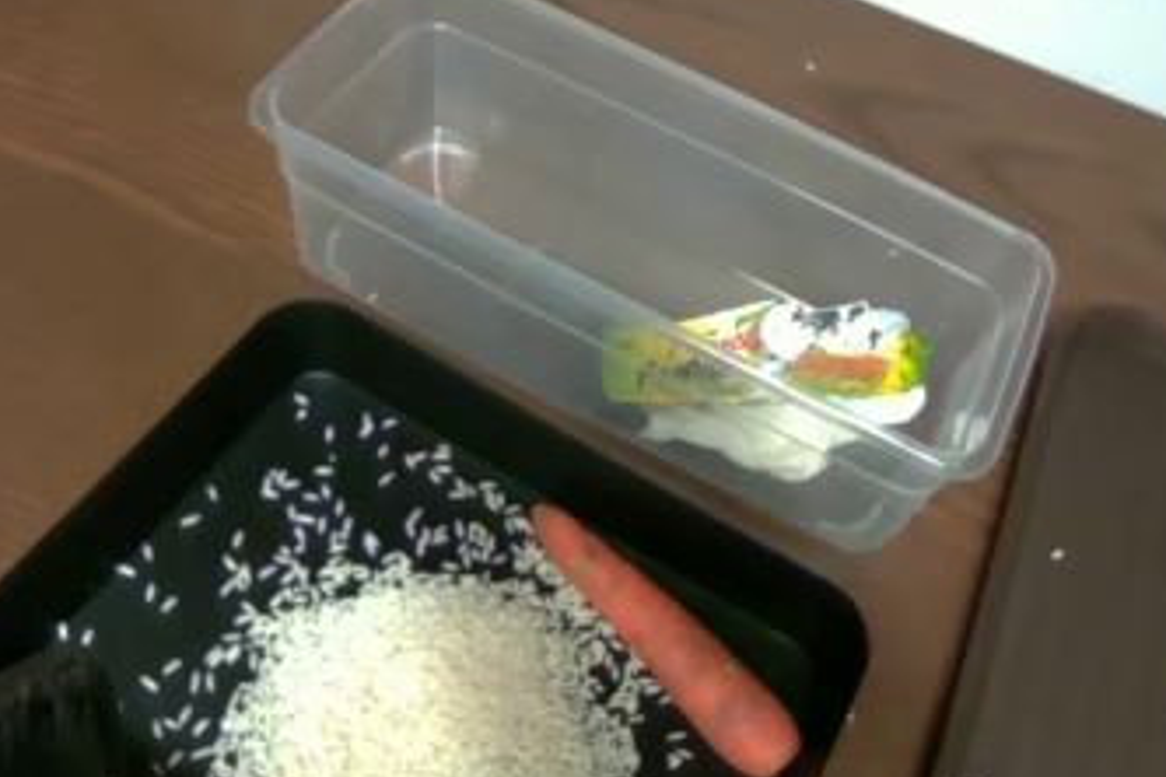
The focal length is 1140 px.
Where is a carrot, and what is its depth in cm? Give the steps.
Location: (723, 698)
Edges: (536, 515), (786, 765)
Span in pixels = √((786 - 536)² + (765 - 515)²) = 354 px
Physical span ≈ 13.4 cm
Distance = focal length × physical span / span in pixels = 1140 × 13.4 / 354 = 43.2 cm
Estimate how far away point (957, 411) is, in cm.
48.3
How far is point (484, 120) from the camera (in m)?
0.56
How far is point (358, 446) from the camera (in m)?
0.47
